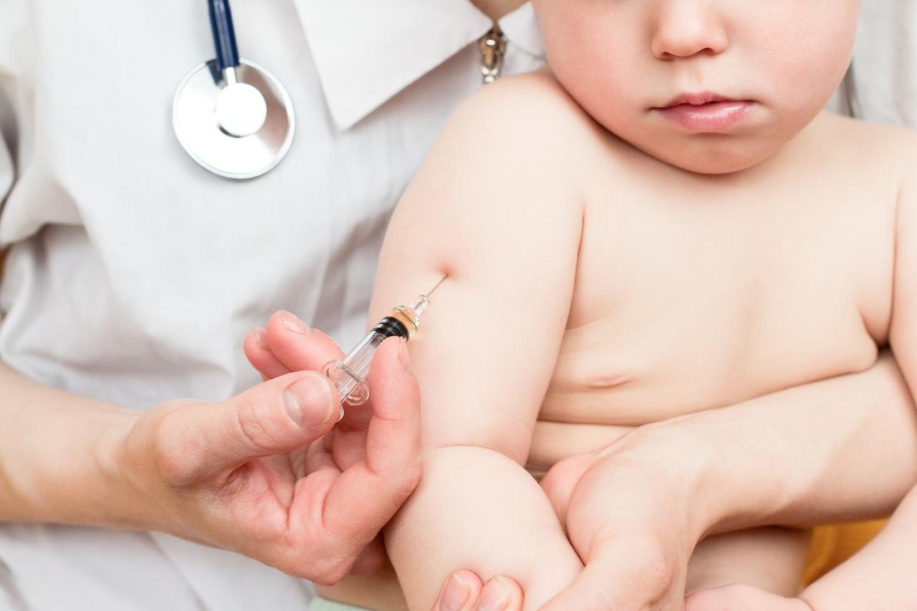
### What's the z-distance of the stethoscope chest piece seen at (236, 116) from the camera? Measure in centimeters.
53 centimeters

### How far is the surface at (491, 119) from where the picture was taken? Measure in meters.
0.51 meters

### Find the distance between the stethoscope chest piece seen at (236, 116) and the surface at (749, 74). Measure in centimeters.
18 centimeters

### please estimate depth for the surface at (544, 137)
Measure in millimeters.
510 millimeters

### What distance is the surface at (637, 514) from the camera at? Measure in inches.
18 inches

